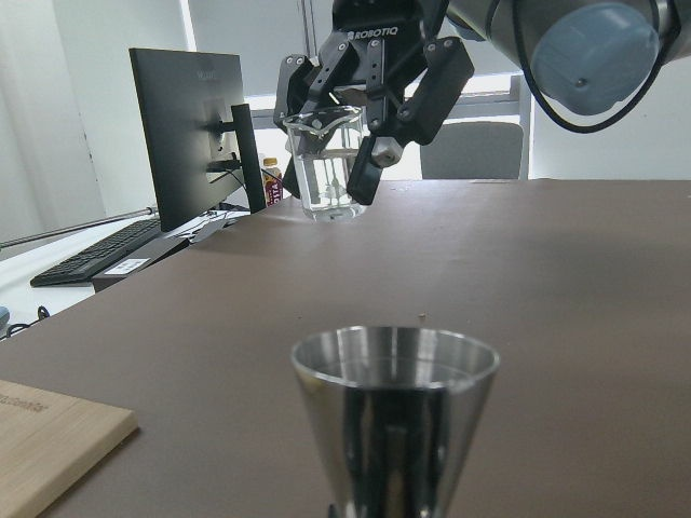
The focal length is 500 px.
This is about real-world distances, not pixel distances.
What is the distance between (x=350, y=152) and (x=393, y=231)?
614mm

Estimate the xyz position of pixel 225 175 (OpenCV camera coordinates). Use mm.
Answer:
(-281, -201, 1165)

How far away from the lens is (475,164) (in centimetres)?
222.8

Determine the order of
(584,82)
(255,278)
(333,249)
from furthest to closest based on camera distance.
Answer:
(333,249)
(255,278)
(584,82)

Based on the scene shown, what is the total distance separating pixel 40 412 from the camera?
17.51 inches

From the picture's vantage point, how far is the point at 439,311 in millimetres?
603

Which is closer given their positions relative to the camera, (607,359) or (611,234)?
(607,359)

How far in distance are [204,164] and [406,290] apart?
598mm

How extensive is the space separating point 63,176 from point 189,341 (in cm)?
204.2

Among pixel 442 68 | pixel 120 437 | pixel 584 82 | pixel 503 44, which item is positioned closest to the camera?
pixel 442 68

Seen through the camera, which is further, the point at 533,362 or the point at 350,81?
the point at 533,362

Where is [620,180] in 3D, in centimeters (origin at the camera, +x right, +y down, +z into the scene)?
(60.9, -18.0, 111.4)

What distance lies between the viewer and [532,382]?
45.4cm

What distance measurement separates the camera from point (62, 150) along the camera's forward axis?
219.9 centimetres

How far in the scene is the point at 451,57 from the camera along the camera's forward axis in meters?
0.293

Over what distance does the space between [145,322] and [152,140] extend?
1.216ft

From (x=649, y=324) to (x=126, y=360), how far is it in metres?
0.566

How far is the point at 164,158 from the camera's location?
0.901m

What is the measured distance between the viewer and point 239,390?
48.3 centimetres

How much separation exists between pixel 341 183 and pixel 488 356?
15.1 centimetres

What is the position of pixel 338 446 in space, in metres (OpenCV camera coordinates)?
(-0.002, 0.052, 0.142)

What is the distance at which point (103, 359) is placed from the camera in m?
0.560

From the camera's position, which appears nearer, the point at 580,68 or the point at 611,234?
the point at 580,68
